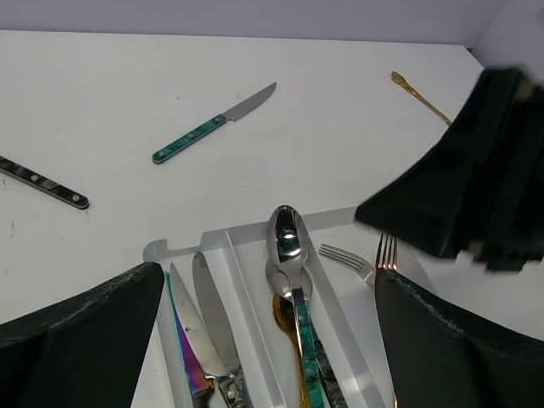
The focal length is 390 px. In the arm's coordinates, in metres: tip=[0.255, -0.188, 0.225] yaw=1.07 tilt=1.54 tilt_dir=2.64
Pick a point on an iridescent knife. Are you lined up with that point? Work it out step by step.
Iridescent knife: pixel (194, 374)
Where the gripper would land if lowered straight down: (207, 405)
Offset right in the image ≈ -0.014 m
Offset up in the image ≈ 0.023 m
Image right, in the arm's axes = (cos(yaw), sin(yaw)) = (cos(1.07), sin(1.07)) = (0.480, 0.877)
Image up, in the arm's axes = (-sin(yaw), cos(yaw)) = (-0.877, 0.480)
Move = offset right × image right + offset up × image up = -0.014 × (0.480, 0.877) + 0.023 × (-0.877, 0.480) = (-0.027, -0.001) m
Target = tip + move = (0.255, -0.188) + (-0.027, -0.001) = (0.228, -0.189) m
Distance to move = √((-0.027)² + (-0.001)²) = 0.027 m
Lined up (within 0.02 m)? 0.027 ≥ 0.02, so no
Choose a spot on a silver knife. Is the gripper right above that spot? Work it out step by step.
Silver knife: pixel (217, 333)
Where the gripper would land if lowered straight down: (207, 405)
Offset right in the image ≈ 0.001 m
Offset up in the image ≈ 0.060 m
Image right, in the arm's axes = (cos(yaw), sin(yaw)) = (cos(1.07), sin(1.07)) = (0.480, 0.877)
Image up, in the arm's axes = (-sin(yaw), cos(yaw)) = (-0.877, 0.480)
Move = offset right × image right + offset up × image up = 0.001 × (0.480, 0.877) + 0.060 × (-0.877, 0.480) = (-0.052, 0.030) m
Target = tip + move = (0.255, -0.188) + (-0.052, 0.030) = (0.203, -0.158) m
Distance to move = √((-0.052)² + 0.030²) = 0.060 m
Lined up (within 0.02 m)? 0.060 ≥ 0.02, so no
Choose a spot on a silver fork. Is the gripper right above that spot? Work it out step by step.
Silver fork: pixel (348, 260)
Where the gripper would land if lowered straight down: (207, 405)
Offset right in the image ≈ 0.130 m
Offset up in the image ≈ 0.156 m
Image right, in the arm's axes = (cos(yaw), sin(yaw)) = (cos(1.07), sin(1.07)) = (0.480, 0.877)
Image up, in the arm's axes = (-sin(yaw), cos(yaw)) = (-0.877, 0.480)
Move = offset right × image right + offset up × image up = 0.130 × (0.480, 0.877) + 0.156 × (-0.877, 0.480) = (-0.074, 0.189) m
Target = tip + move = (0.255, -0.188) + (-0.074, 0.189) = (0.181, 0.001) m
Distance to move = √((-0.074)² + 0.189²) = 0.203 m
Lined up (within 0.02 m)? 0.203 ≥ 0.02, so no
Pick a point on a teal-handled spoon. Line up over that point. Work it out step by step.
Teal-handled spoon: pixel (303, 318)
Where the gripper would land if lowered straight down: (207, 405)
Offset right in the image ≈ 0.074 m
Offset up in the image ≈ 0.076 m
Image right, in the arm's axes = (cos(yaw), sin(yaw)) = (cos(1.07), sin(1.07)) = (0.480, 0.877)
Image up, in the arm's axes = (-sin(yaw), cos(yaw)) = (-0.877, 0.480)
Move = offset right × image right + offset up × image up = 0.074 × (0.480, 0.877) + 0.076 × (-0.877, 0.480) = (-0.031, 0.101) m
Target = tip + move = (0.255, -0.188) + (-0.031, 0.101) = (0.224, -0.087) m
Distance to move = √((-0.031)² + 0.101²) = 0.106 m
Lined up to begin with (within 0.02 m)? 0.106 ≥ 0.02, so no
